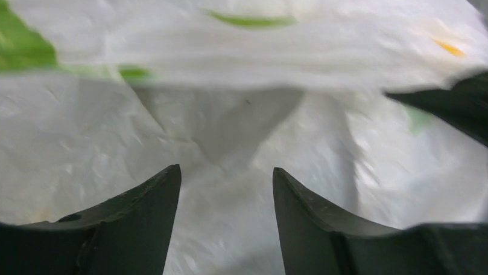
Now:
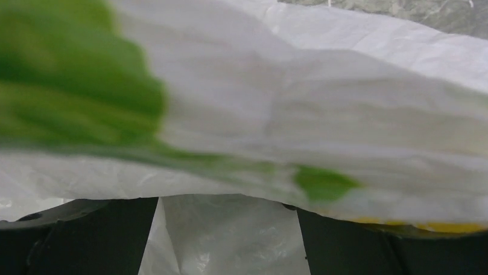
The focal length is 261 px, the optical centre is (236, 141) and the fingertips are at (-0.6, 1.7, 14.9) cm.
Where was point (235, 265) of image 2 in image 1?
[198, 115]
